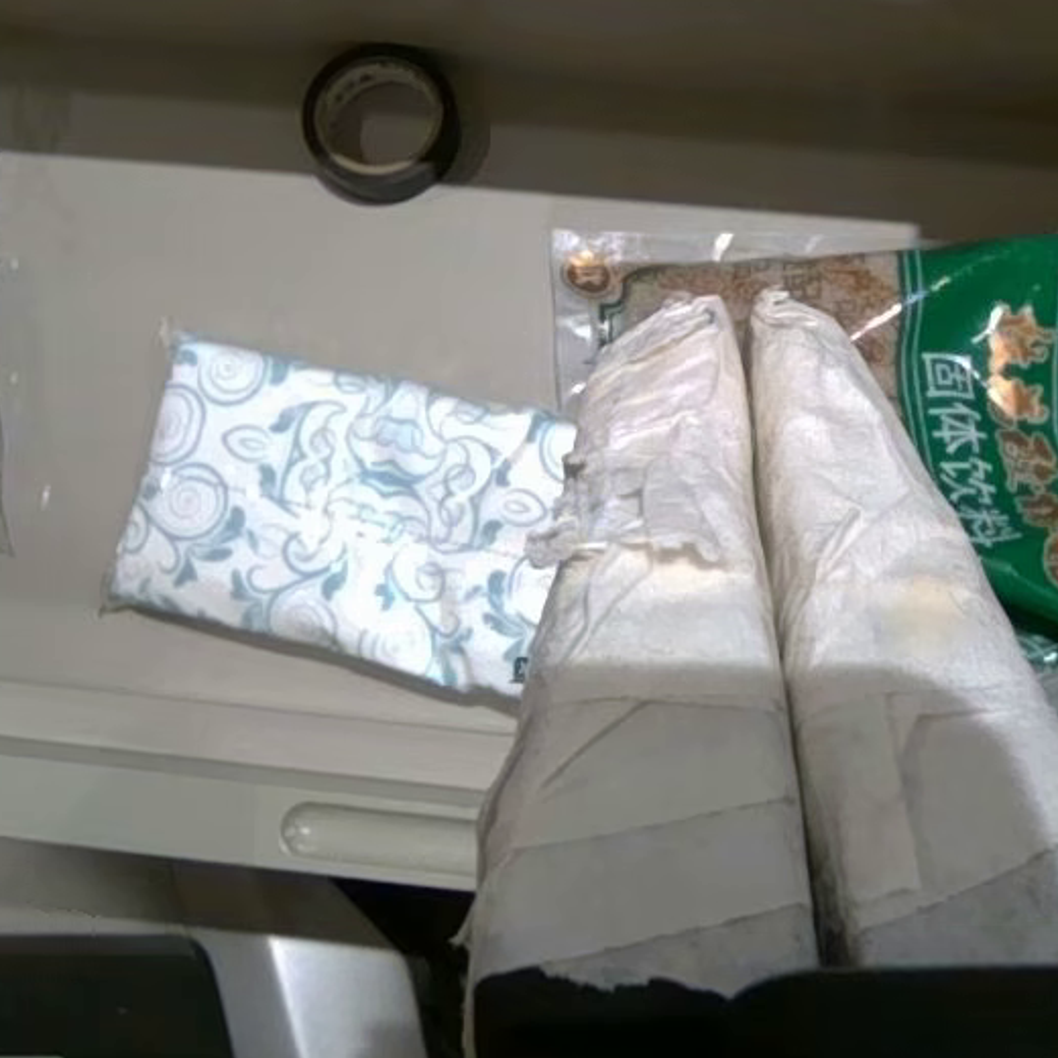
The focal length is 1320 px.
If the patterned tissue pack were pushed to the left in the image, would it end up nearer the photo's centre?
No
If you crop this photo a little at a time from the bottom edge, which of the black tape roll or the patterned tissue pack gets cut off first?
The patterned tissue pack
